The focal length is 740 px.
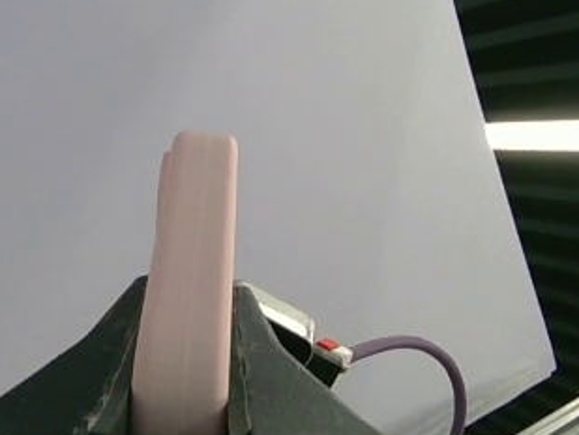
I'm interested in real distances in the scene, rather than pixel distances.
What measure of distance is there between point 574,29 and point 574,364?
1389mm

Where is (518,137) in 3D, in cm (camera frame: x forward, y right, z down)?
(283.4, 84.6, -29.8)

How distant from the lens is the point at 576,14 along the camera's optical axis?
2505mm

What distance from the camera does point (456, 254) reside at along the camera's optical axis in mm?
997

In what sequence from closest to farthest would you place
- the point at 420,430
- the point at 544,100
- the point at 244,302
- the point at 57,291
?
the point at 244,302 < the point at 57,291 < the point at 420,430 < the point at 544,100

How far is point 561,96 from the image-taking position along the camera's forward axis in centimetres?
271.5

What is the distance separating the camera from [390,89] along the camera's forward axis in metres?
0.93

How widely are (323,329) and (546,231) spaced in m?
2.29

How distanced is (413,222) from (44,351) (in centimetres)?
48.2

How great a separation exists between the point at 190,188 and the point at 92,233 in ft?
2.26

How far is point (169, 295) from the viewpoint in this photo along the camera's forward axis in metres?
0.10

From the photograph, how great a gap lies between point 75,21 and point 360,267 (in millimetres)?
447

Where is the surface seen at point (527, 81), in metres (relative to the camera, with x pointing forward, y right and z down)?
(2.811, 0.874, -0.503)

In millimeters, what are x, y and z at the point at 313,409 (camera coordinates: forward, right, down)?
(84, 3, 22)

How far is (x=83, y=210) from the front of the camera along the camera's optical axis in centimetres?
77.1

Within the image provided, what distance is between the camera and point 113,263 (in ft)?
2.60

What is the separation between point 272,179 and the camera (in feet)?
2.85

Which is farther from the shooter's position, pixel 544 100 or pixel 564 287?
pixel 564 287

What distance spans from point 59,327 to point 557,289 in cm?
264.3

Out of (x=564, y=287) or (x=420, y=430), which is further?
(x=564, y=287)

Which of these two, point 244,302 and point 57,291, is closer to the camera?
point 244,302

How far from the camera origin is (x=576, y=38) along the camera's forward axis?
2558mm

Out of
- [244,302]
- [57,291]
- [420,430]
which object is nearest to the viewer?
[244,302]
